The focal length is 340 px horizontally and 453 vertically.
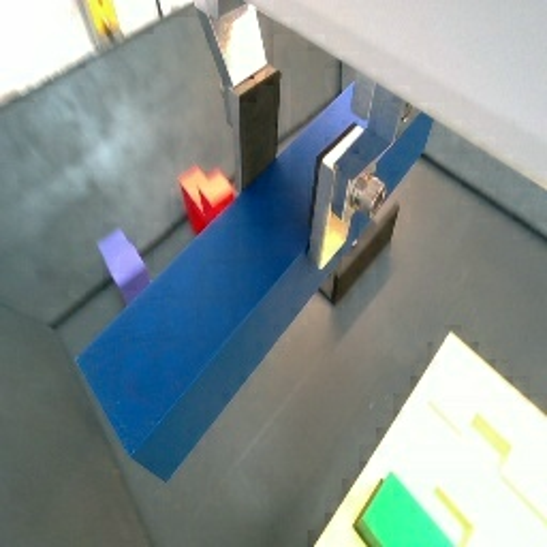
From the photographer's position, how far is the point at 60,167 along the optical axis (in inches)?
16.49

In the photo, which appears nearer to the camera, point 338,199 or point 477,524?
point 338,199

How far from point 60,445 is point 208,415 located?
0.846ft

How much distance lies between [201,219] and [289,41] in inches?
10.57

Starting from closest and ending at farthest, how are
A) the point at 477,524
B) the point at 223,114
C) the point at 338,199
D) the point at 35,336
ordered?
the point at 338,199 → the point at 477,524 → the point at 35,336 → the point at 223,114

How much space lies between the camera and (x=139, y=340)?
0.439 feet

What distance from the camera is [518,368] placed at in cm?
36.8

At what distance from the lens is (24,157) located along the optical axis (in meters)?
0.398

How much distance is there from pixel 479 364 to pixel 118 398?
0.323 metres

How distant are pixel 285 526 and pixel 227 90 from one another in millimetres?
291

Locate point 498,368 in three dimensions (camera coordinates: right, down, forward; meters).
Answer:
(0.258, 0.078, 0.369)

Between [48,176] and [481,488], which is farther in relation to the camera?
[48,176]

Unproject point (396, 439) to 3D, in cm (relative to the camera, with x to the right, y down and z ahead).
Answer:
(11.3, 10.7, 29.0)

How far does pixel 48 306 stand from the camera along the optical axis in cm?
42.5

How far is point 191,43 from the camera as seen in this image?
47.2 cm

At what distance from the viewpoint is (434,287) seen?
423 mm

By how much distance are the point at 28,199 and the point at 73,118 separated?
93 mm

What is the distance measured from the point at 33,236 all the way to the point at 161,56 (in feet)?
0.793

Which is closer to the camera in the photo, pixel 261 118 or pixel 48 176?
pixel 261 118

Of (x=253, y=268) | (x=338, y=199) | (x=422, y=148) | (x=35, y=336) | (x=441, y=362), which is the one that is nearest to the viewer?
(x=338, y=199)

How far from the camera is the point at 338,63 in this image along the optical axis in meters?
0.611

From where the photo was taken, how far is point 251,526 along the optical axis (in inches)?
12.32

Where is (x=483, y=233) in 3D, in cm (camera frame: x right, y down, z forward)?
(29.9, -4.3, 45.8)
